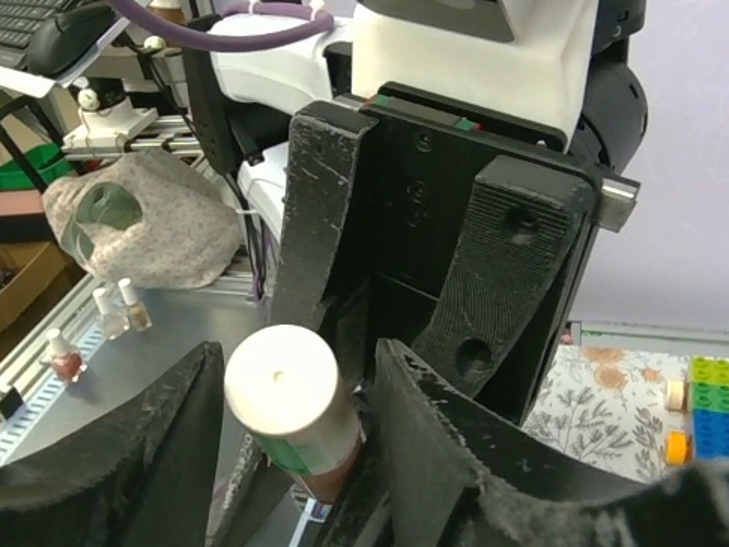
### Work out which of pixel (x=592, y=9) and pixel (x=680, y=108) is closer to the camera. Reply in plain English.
The closer one is pixel (x=592, y=9).

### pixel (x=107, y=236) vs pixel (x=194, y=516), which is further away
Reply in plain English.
The farther one is pixel (x=107, y=236).

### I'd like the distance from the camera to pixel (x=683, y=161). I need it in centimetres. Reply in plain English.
Somewhere near 65.8 centimetres.

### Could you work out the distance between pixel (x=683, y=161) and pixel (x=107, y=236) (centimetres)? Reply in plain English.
65.5 centimetres or so.

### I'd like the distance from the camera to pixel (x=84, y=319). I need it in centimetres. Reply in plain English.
Approximately 82.4 centimetres.

